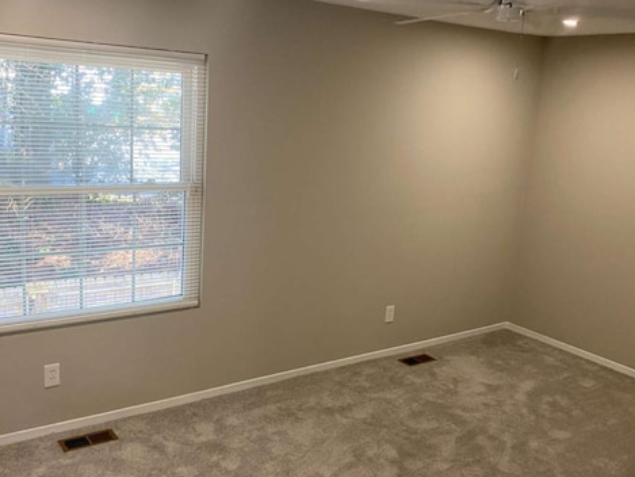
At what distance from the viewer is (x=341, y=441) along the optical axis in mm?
3204

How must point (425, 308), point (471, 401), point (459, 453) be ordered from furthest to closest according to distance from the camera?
point (425, 308), point (471, 401), point (459, 453)

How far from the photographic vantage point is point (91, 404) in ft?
10.5

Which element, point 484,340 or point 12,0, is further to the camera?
point 484,340

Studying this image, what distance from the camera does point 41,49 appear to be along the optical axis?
2754 millimetres

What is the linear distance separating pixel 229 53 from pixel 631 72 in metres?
2.75

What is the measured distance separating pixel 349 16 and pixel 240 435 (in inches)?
97.3

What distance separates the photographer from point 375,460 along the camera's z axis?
10.0 feet

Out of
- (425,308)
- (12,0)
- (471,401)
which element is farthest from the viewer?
(425,308)

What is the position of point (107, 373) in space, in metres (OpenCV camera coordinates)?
(-1.12, 0.72, 3.23)

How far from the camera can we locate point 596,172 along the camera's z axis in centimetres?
441

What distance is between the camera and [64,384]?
311 cm

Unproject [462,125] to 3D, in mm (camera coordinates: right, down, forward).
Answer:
(1036, -809, 4372)

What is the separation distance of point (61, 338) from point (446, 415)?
2156mm

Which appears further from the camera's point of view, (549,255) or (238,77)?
(549,255)

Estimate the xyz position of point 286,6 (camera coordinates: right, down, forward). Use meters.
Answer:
(-0.17, -1.29, 3.38)

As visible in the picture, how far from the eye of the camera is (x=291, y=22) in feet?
11.2

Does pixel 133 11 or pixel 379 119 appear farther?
pixel 379 119

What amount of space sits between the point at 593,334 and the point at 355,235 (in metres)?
1.99

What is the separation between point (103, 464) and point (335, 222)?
191cm

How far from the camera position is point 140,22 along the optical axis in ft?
9.73

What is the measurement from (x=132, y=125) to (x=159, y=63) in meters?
0.34

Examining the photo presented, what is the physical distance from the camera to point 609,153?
4325 mm
